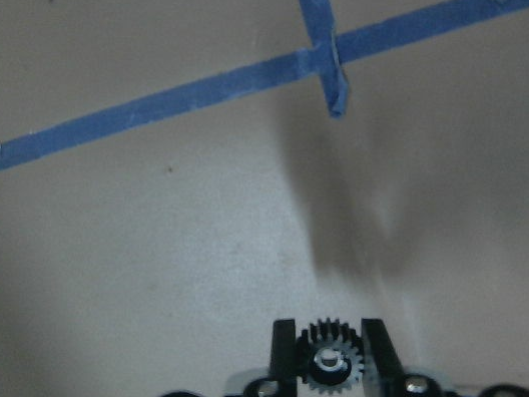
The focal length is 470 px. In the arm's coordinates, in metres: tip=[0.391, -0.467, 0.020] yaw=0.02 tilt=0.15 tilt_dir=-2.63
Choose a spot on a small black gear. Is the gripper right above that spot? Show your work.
Small black gear: at (330, 346)
Going straight down, the gripper lands at: (327, 348)
Error right in the picture ≈ 0.001 m
Error up in the picture ≈ 0.004 m
Picture right, in the arm's axes = (cos(yaw), sin(yaw)) = (cos(0.02), sin(0.02)) = (1.000, 0.020)
Picture up, in the arm's axes = (-sin(yaw), cos(yaw)) = (-0.020, 1.000)
Move = error right * picture right + error up * picture up = 0.001 * (1.000, 0.020) + 0.004 * (-0.020, 1.000) = (0.001, 0.004) m
Goal = tip + move = (0.391, -0.467) + (0.001, 0.004) = (0.392, -0.463) m
Length of the move = sqrt(0.001^2 + 0.004^2) = 0.004 m
Lined up (within 0.02 m)? 0.004 < 0.02, so yes
